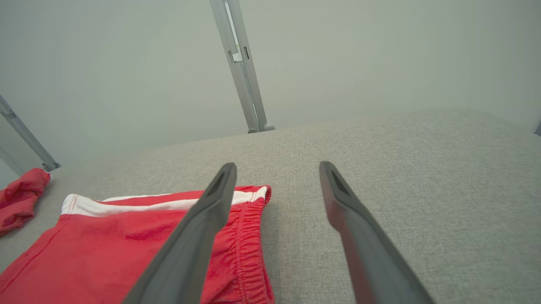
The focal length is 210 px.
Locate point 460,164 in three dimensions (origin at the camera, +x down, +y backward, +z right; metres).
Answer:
(0.017, -0.246, 0.230)

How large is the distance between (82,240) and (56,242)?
39 millimetres

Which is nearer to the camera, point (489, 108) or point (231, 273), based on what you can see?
point (231, 273)

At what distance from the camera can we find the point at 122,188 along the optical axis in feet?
1.118

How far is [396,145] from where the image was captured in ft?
0.984

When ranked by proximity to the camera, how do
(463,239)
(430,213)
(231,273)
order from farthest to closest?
(430,213) > (463,239) > (231,273)

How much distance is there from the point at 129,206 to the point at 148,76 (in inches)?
22.99

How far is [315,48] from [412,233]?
56.8 cm

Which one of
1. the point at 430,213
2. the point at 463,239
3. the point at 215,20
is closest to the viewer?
the point at 463,239

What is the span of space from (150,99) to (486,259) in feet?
2.863

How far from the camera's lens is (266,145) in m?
0.370

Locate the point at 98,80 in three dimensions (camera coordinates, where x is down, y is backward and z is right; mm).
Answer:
(-247, -709, -603)

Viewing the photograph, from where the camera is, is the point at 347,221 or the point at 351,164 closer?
the point at 347,221

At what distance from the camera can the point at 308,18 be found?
570mm

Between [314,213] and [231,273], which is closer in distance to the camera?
[231,273]

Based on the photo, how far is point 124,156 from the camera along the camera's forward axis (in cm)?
47.7

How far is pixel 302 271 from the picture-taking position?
0.178 m

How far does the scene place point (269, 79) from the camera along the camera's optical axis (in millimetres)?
672

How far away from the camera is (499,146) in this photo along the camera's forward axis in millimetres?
262

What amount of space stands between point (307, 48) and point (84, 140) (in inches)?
38.14

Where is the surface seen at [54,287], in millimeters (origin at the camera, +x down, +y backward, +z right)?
(130, -184, -205)

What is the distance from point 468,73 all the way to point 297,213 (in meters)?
0.740

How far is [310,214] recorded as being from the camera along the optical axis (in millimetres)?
224
